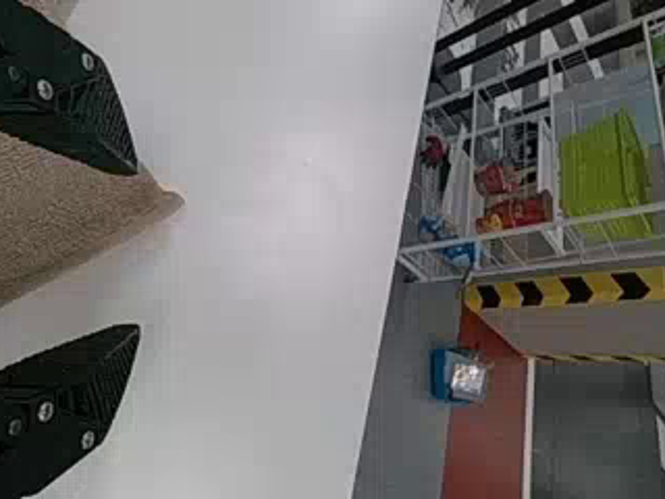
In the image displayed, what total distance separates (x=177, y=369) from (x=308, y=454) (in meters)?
0.119

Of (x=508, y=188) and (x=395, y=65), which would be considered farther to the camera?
(x=508, y=188)

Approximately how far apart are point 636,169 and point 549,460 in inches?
81.22

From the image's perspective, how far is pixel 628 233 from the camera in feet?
4.528

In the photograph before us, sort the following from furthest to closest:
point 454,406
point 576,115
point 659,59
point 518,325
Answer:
point 518,325 → point 454,406 → point 576,115 → point 659,59

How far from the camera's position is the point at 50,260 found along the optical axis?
201mm

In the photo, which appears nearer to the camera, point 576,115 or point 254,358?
point 254,358

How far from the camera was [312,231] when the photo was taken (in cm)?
34.4

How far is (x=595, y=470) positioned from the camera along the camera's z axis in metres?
3.350

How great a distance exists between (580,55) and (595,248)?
0.748 meters

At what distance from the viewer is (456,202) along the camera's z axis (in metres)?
2.131

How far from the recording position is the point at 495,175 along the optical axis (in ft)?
5.234

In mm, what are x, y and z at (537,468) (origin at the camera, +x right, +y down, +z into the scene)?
(1157, 1245, 2631)

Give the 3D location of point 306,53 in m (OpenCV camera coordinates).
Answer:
(-0.022, -0.162, 0.370)

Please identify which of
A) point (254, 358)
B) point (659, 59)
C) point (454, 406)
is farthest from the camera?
point (454, 406)

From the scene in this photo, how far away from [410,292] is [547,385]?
162.1cm

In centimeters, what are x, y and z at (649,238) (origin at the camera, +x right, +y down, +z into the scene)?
(92.2, -3.4, 137.2)

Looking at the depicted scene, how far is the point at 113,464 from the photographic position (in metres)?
0.213

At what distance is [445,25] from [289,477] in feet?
9.020

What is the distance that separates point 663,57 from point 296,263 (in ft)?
5.412

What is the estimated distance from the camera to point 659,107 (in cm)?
131.6

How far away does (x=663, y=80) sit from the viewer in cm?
141.5

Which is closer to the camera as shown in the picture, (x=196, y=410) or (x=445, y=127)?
(x=196, y=410)
